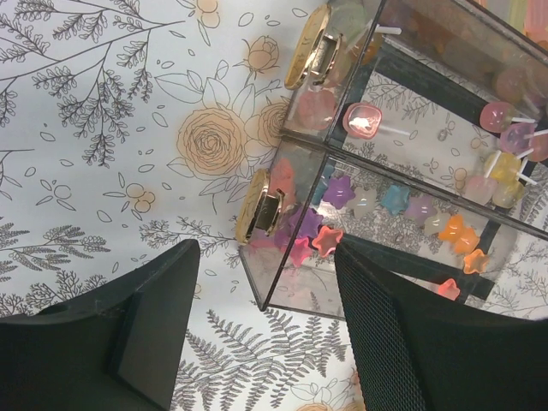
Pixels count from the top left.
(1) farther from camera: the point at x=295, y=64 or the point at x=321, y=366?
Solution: point at x=321, y=366
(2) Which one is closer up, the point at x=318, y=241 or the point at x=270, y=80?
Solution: point at x=270, y=80
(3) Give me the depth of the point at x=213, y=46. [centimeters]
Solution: 17.8
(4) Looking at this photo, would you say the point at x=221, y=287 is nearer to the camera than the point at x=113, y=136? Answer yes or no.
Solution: no
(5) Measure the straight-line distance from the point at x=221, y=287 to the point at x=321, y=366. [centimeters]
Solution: 10.9
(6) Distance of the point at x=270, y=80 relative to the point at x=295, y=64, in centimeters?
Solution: 3.0
